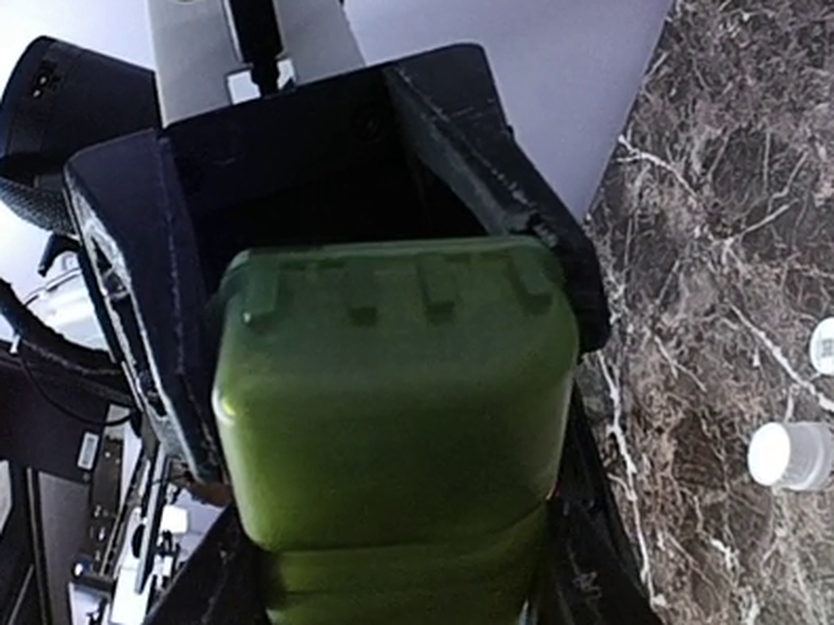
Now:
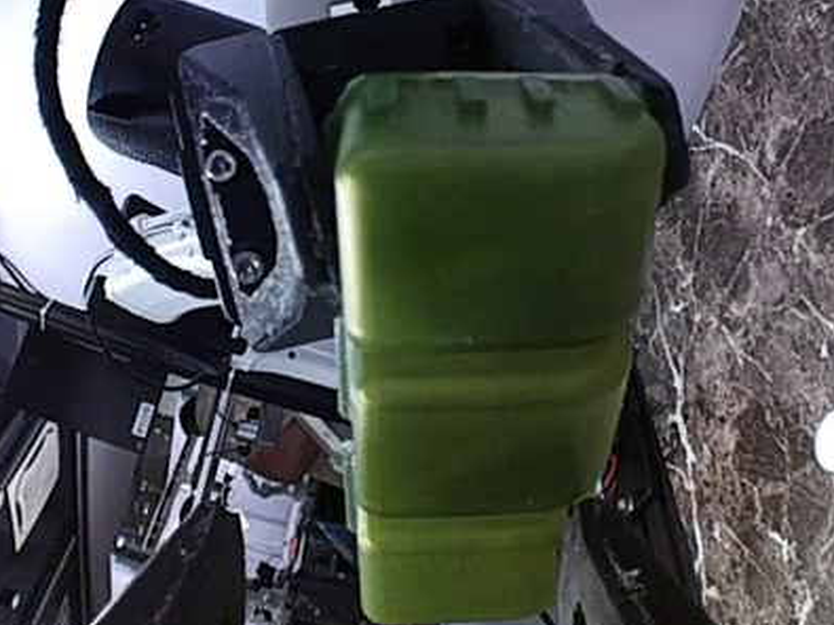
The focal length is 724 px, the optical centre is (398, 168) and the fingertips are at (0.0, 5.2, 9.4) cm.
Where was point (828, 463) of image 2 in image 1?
[762, 478]
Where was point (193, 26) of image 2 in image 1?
[96, 78]
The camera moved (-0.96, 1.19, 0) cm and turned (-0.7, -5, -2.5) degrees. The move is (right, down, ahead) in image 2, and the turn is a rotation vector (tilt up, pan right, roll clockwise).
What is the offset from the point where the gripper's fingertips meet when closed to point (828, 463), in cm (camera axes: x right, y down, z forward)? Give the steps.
Same point in image 1: (762, 478)
Lens distortion: too large to triangulate
Estimated depth ≈ 26.4 cm
Right of the camera ≈ 19.1 cm
Down from the camera ≈ 13.1 cm
Offset = (right, down, depth) - fingertips = (19.1, 13.1, 26.4) - (0.0, 5.2, 9.4) = (19.1, 7.9, 17.0) cm
Between the fingers? no
